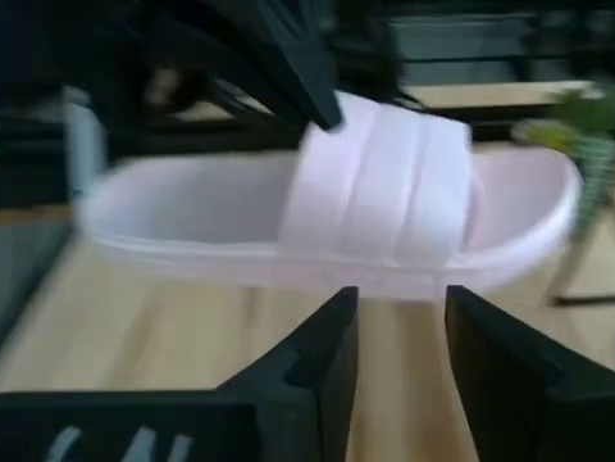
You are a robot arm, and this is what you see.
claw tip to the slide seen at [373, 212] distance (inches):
2.4
